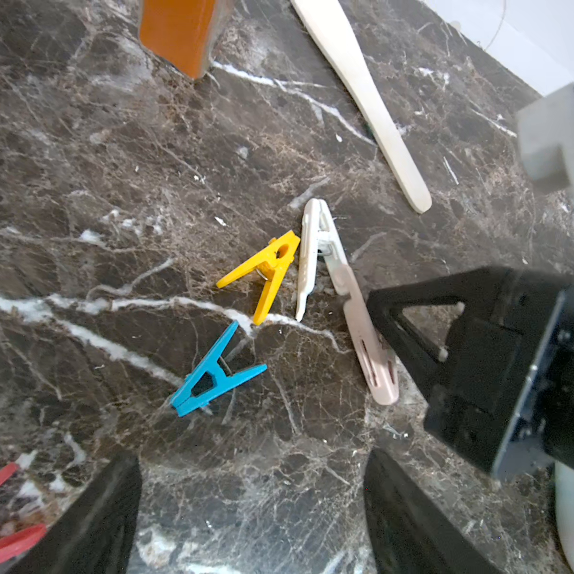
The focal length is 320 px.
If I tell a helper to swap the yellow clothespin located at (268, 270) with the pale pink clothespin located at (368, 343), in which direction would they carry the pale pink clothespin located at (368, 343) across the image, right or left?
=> Left
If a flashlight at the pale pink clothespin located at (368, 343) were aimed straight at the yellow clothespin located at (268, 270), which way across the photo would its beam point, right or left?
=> Left
